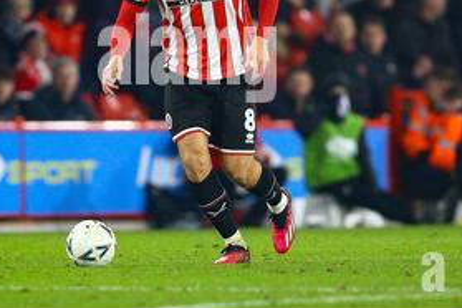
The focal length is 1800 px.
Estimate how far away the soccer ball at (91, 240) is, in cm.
991.4
